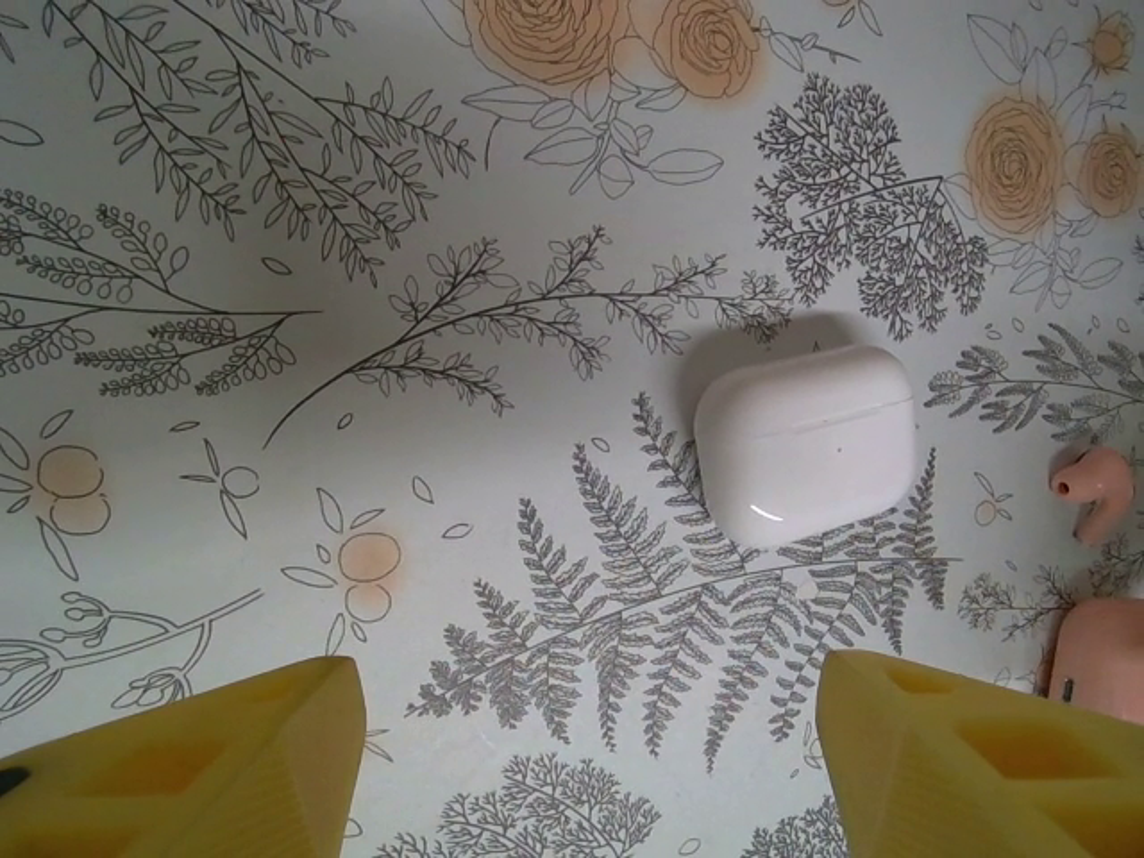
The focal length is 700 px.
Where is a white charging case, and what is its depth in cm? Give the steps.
Pixel: (805, 438)
Edges: (790, 359), (826, 529)
Apparent size = √((826 − 790)² + (529 − 359)²) = 174 px
Actual size ≈ 4.2 cm
Depth = focal length × actual size / apparent size = 700 × 4.2 / 174 = 16.9 cm
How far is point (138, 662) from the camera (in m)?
0.137
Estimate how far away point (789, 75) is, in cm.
17.6
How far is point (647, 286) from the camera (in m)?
0.168
